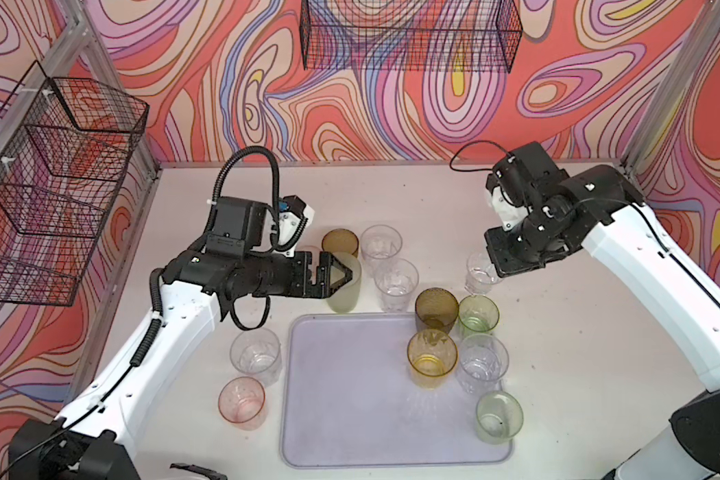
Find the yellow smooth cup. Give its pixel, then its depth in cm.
(431, 354), 91.6 cm
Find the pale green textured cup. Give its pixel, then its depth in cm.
(499, 414), 84.7 cm
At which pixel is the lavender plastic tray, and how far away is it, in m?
(352, 397), 0.870 m
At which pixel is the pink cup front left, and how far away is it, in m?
(242, 401), 0.860 m
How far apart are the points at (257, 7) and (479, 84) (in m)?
0.494
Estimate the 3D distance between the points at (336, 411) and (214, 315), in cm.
39.3
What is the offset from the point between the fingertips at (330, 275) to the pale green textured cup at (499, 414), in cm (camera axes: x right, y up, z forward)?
28.2, -24.0, 4.3
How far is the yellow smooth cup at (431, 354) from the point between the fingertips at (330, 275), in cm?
26.2
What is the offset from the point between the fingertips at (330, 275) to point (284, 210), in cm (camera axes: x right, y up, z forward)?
-6.1, 10.4, -6.8
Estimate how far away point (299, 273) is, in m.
0.704
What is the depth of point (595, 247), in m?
0.524
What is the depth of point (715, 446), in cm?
46.3
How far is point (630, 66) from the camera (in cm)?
107.4
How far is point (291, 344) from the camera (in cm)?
92.8
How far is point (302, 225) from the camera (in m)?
0.684
